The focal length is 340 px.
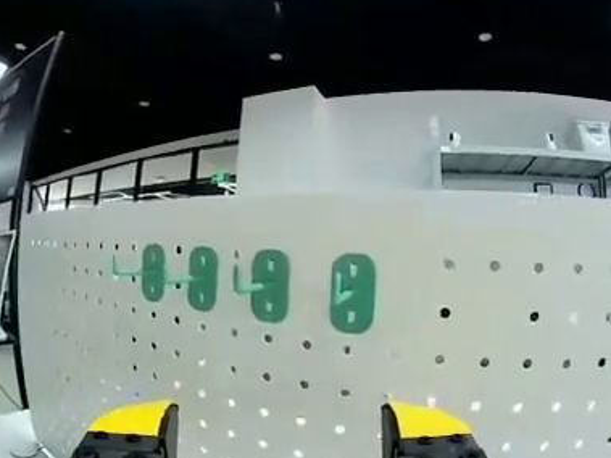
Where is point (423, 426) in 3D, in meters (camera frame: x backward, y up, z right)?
(-0.087, -0.059, 0.037)

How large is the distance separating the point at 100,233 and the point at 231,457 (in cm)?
22.6

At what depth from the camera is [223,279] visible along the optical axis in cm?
21.9

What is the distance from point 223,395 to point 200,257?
99 mm

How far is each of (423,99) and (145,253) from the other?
9.369ft

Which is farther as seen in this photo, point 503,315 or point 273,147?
point 273,147

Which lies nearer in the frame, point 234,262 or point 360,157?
point 234,262

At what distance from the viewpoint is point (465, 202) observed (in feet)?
0.56

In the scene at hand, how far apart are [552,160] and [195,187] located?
11.921 feet

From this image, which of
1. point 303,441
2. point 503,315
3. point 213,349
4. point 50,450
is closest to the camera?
point 503,315

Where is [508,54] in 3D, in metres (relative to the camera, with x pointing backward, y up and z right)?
(-2.046, 1.357, 1.597)

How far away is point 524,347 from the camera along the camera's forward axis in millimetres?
148

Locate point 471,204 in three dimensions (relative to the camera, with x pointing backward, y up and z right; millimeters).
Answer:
(-168, 14, 89)

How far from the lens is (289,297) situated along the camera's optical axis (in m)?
0.20

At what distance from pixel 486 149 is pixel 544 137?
2.836 ft

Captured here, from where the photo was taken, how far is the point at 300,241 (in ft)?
0.66

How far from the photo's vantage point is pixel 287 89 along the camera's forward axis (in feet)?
9.68

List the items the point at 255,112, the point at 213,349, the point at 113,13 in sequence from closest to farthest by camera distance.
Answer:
the point at 213,349 → the point at 113,13 → the point at 255,112

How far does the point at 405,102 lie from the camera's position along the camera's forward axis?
2.68 metres

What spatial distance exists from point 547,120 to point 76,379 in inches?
124.22

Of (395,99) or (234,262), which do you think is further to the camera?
(395,99)

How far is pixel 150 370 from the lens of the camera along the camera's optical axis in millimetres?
239

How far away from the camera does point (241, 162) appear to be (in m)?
2.98
